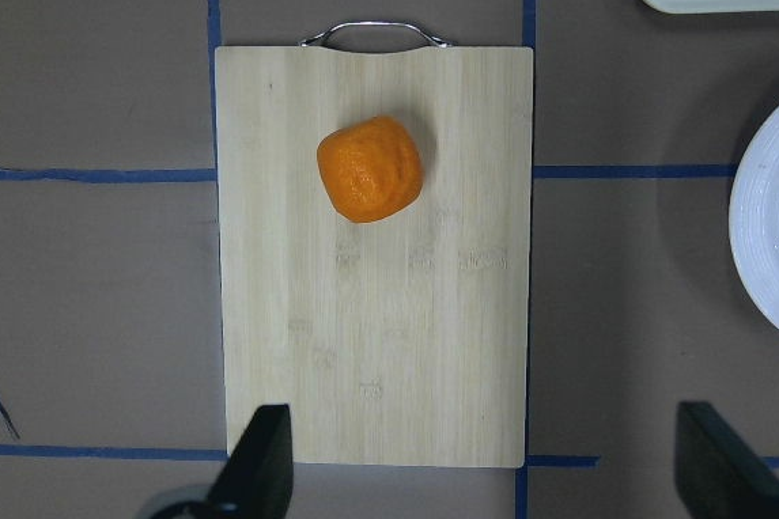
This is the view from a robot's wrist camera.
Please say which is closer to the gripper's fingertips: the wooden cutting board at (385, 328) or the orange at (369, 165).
orange

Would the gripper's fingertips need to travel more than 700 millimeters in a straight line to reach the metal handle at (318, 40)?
nope

